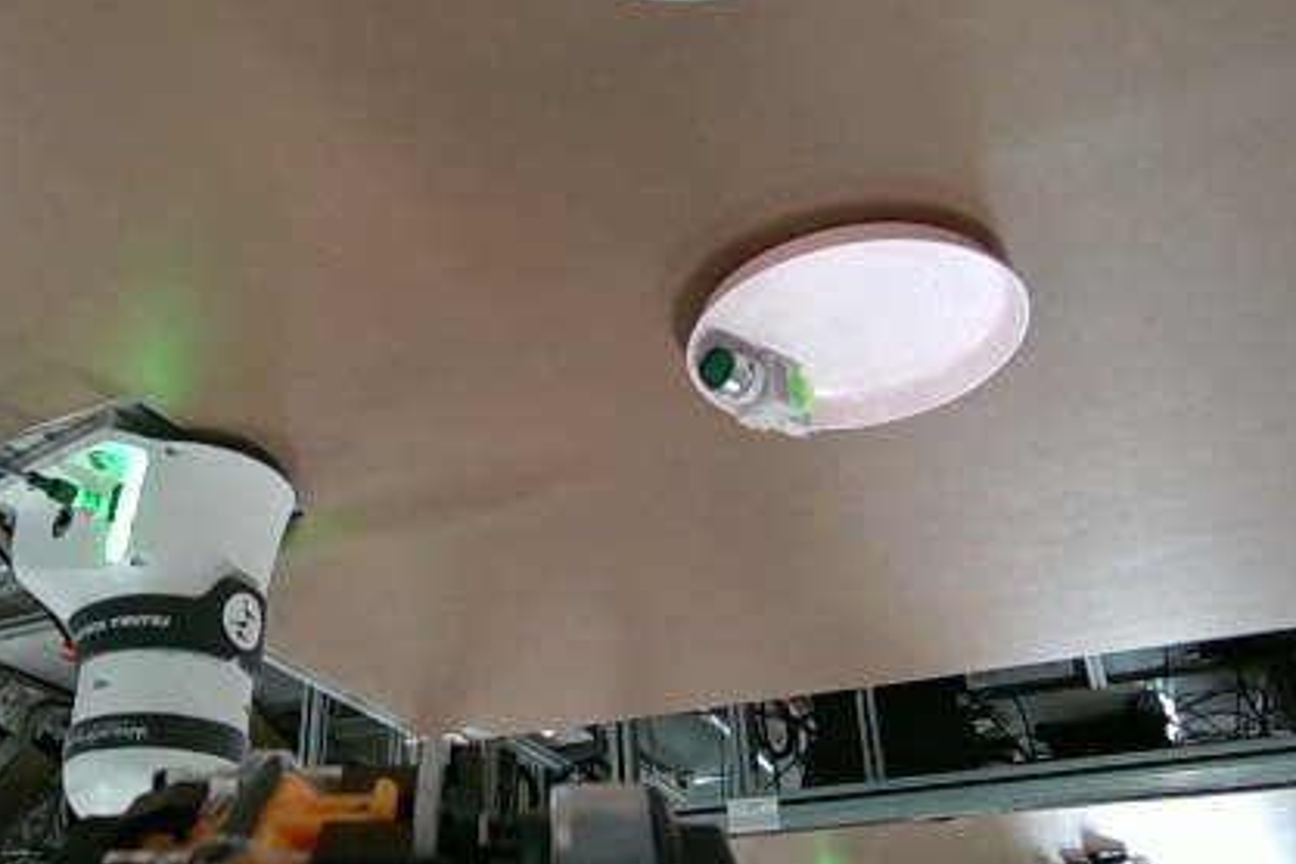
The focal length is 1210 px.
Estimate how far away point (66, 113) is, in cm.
54.1
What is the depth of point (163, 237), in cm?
61.6
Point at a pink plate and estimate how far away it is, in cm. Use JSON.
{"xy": [896, 315], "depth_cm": 66.0}
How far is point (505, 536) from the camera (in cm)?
92.9
